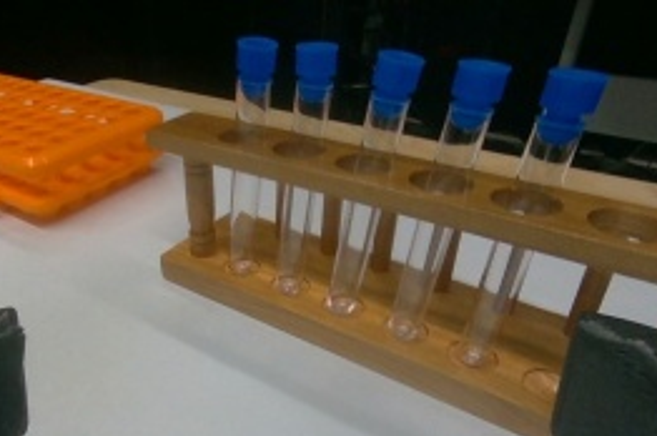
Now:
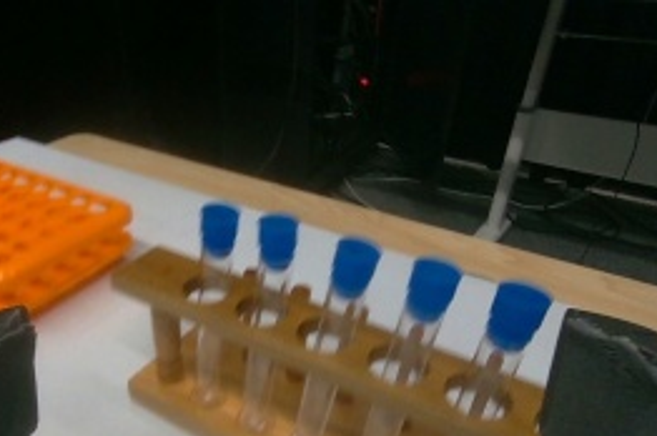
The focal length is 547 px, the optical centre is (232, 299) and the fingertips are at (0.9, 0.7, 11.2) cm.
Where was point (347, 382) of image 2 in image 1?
[390, 197]
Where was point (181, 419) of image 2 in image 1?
[214, 289]
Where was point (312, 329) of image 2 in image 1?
[350, 161]
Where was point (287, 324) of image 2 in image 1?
[325, 158]
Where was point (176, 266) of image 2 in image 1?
[212, 123]
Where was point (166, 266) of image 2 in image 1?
[202, 123]
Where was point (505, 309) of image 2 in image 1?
[559, 82]
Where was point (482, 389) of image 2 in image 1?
[530, 197]
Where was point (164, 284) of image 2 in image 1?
[199, 135]
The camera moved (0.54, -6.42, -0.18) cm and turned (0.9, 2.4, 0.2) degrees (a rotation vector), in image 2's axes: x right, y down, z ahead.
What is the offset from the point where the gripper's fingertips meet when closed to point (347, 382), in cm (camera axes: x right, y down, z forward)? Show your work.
Match in image 1: (390, 197)
Lens distortion: small
Without the rotation = (390, 197) rotated by (-0.9, -2.4, -0.2) degrees = (365, 206)
Disparity in y = 206 - 382 = -176 px
Pixels from centre = 206 - 299 = -93 px
Depth = (focal length * move down - pixels from centre * move ahead) / disparity = (547 * (-6.42) - (-93) * (-0.18)) / (-176) = (-3511.74 - 16.74) / (-176) = -3528.48 / (-176) = 20.0 cm
Right of the camera = (x - centre x) * depth / focal length = (347 - 232) * 20.0 / 547 = 4.2 cm
Down from the camera = (y - centre y) * depth / focal length = (382 - 299) * 20.0 / 547 = 3.0 cm
Offset = (right, down, depth) - fingertips = (4.2, 3.0, 20.0) - (0.9, 0.7, 11.2) = (3.3, 2.3, 8.8) cm
Between the fingers? no
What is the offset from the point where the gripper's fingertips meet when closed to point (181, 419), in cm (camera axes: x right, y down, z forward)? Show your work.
Match in image 1: (214, 289)
Lens distortion: small
Without the rotation = (214, 289) rotated by (-0.9, -2.4, -0.2) degrees = (191, 298)
Disparity in y = 298 - 419 = -121 px
Pixels from centre = 298 - 299 = -1 px
Depth = (focal length * move down - pixels from centre * move ahead) / disparity = (547 * (-6.42) - (-1) * (-0.18)) / (-121) = (-3511.74 - 0.18) / (-121) = -3511.92 / (-121) = 29.0 cm
Right of the camera = (x - centre x) * depth / focal length = (181 - 232) * 29.0 / 547 = -2.7 cm
Down from the camera = (y - centre y) * depth / focal length = (419 - 299) * 29.0 / 547 = 6.4 cm
Offset = (right, down, depth) - fingertips = (-2.7, 6.4, 29.0) - (0.9, 0.7, 11.2) = (-3.6, 5.7, 17.8) cm
Between the fingers? no
